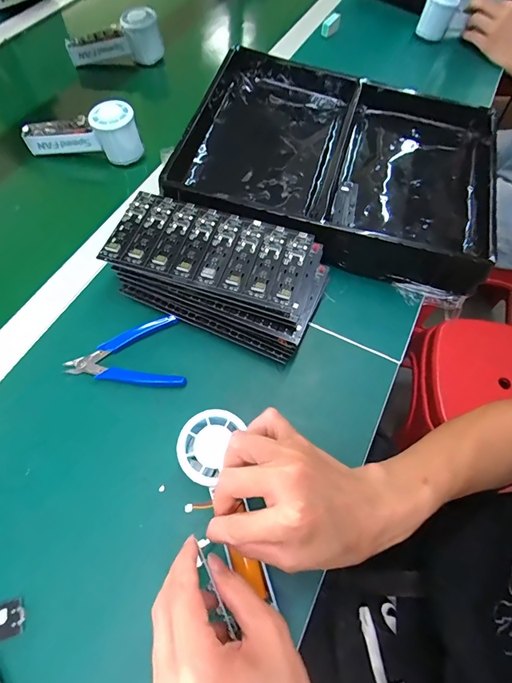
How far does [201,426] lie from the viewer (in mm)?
302

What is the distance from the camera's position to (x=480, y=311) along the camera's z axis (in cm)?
135.8

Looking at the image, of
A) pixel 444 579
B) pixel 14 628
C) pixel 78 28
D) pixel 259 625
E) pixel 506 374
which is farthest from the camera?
pixel 78 28

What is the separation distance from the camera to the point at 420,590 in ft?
1.280

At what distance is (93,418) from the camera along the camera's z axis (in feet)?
1.182

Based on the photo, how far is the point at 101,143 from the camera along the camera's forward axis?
52.2 cm

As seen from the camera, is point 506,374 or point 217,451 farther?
point 506,374

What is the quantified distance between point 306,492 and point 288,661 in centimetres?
8.8

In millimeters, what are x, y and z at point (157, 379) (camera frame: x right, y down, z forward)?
(-97, 38, 375)

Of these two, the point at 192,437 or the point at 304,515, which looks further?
the point at 192,437

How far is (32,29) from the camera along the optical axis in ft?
2.405

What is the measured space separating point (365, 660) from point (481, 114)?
0.681m

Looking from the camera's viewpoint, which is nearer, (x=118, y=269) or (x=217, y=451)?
(x=217, y=451)

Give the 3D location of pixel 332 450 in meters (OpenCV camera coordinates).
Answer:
(0.073, 0.104, 0.362)

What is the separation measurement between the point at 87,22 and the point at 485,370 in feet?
6.903

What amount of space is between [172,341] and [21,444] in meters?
0.167

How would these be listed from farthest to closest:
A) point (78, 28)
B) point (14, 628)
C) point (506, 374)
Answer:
point (78, 28) > point (506, 374) > point (14, 628)

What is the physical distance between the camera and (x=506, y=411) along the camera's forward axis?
35.5 centimetres

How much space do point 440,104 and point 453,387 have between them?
48.4cm

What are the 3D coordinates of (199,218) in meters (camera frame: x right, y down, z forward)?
(-0.060, -0.132, 0.406)

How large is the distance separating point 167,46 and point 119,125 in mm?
2039

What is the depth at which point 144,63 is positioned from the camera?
0.678 m

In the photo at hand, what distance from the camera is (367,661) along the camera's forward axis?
41.8 centimetres
